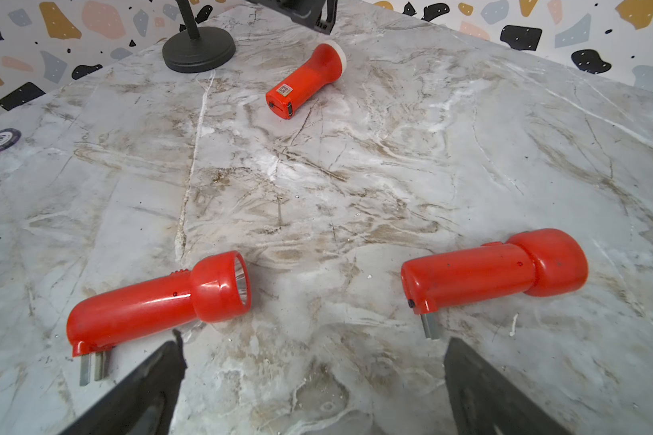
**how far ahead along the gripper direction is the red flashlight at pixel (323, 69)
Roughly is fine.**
around 32 cm

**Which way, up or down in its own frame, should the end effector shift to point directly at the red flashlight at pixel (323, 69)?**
up

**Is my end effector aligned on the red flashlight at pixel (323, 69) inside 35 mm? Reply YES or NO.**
NO

